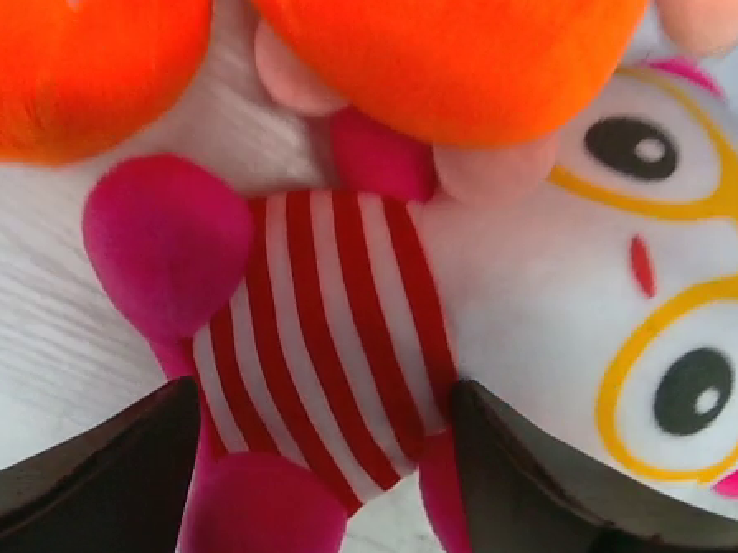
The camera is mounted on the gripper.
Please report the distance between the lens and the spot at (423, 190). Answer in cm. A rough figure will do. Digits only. 15
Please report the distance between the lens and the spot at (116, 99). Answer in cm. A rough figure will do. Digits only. 12
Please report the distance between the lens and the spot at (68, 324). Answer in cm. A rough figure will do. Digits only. 19
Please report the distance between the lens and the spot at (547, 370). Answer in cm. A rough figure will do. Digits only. 14
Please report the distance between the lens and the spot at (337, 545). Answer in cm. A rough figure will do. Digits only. 15
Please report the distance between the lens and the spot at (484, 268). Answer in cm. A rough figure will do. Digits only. 14
